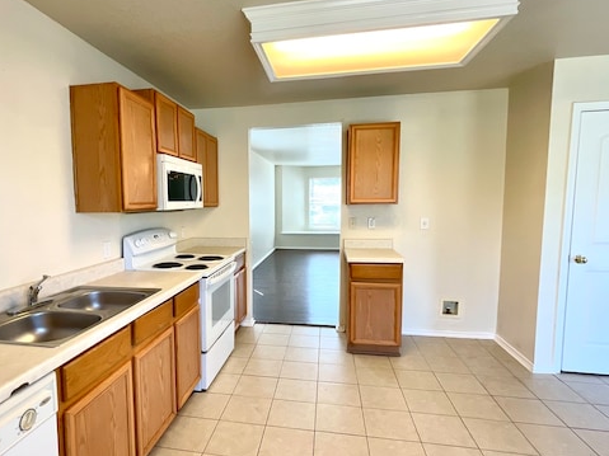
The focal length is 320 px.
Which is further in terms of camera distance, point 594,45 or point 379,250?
point 379,250

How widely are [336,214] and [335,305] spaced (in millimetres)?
5077

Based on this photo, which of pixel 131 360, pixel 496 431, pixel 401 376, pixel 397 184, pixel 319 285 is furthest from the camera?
pixel 319 285

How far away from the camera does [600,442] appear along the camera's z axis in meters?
2.04

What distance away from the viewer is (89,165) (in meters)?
1.81

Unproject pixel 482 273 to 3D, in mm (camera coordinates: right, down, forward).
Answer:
(1739, 453, 3396)

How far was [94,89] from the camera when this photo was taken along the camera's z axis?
177 cm

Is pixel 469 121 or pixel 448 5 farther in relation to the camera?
pixel 469 121

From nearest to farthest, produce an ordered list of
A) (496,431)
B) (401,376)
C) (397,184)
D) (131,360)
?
(131,360) < (496,431) < (401,376) < (397,184)

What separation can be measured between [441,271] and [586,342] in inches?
45.2

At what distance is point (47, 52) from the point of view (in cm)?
165

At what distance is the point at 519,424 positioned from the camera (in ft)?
7.11

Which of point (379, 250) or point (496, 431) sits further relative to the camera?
point (379, 250)

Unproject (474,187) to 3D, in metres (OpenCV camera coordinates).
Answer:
(1.64, -0.40, 3.33)

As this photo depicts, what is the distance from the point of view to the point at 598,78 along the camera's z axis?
2.57 metres

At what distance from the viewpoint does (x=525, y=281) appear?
9.64 feet

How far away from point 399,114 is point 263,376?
108 inches

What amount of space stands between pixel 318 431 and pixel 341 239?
1.89m

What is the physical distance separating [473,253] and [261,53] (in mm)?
2752

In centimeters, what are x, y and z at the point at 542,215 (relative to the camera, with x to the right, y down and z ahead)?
(183, -10, 271)

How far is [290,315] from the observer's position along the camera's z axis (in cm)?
399

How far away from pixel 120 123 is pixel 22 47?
22.2 inches

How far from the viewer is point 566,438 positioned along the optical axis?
2.06 meters
